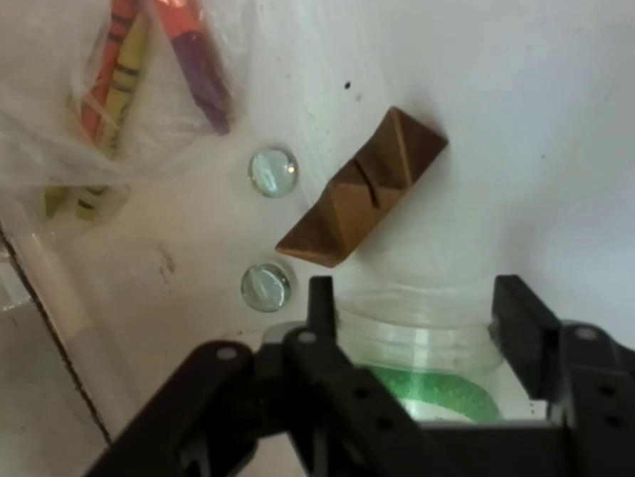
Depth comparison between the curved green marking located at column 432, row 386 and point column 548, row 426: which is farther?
The curved green marking located at column 432, row 386 is further.

